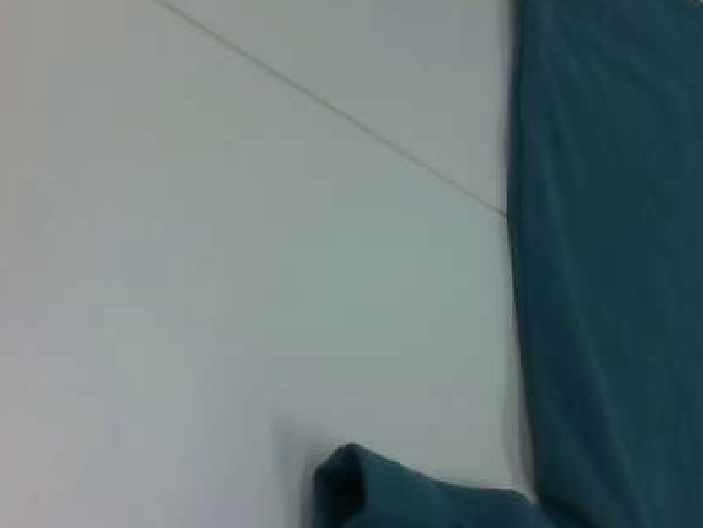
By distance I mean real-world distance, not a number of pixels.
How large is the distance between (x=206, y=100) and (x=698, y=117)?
0.31 metres

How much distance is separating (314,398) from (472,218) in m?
0.12

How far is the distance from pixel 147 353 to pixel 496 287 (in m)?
0.14

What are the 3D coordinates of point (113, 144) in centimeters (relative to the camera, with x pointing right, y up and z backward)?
(-6.2, 3.1, -26.7)

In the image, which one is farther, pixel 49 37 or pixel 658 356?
pixel 658 356

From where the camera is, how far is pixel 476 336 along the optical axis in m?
0.31

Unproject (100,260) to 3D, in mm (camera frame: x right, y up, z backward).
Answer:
(-59, 1, -240)

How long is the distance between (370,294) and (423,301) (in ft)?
0.07

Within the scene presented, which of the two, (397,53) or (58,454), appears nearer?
(58,454)

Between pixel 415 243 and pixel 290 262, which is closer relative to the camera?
pixel 290 262

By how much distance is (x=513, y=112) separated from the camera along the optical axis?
41.5 centimetres

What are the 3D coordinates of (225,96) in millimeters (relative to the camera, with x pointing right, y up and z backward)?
(-38, 50, -308)

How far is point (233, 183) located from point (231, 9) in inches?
3.14

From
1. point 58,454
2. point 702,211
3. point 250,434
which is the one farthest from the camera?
point 702,211

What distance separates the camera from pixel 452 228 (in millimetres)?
339

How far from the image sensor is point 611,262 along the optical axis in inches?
15.10

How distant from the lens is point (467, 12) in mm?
445

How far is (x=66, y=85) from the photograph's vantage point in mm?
270

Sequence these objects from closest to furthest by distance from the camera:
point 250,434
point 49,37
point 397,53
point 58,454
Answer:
point 58,454 < point 250,434 < point 49,37 < point 397,53

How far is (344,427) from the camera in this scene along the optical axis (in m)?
0.26

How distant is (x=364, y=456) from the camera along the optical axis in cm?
24.5

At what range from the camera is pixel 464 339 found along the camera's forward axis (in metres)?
0.31

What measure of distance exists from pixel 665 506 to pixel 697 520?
0.047 feet
